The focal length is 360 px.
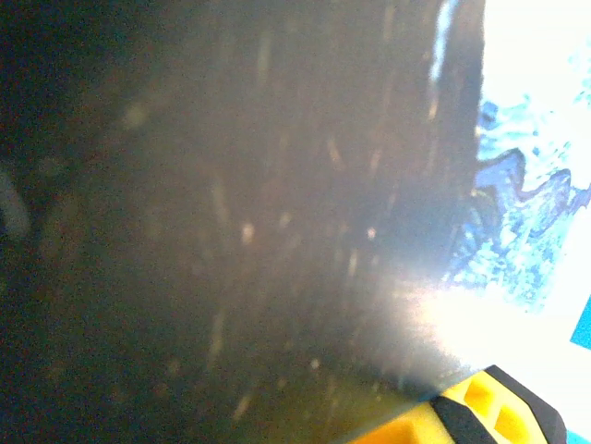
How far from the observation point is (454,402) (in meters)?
0.06

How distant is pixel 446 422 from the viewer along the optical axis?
0.06m

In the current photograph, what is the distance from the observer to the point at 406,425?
0.06m

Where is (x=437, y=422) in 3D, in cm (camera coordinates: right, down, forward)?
(2.2, 3.1, 5.6)

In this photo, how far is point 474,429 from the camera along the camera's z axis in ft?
0.18

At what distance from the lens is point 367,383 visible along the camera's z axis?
0.05 meters

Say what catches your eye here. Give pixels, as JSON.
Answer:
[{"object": "box", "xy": [516, 222]}]

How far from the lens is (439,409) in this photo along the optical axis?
59 mm

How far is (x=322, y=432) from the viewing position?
45mm

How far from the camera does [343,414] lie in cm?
4.6
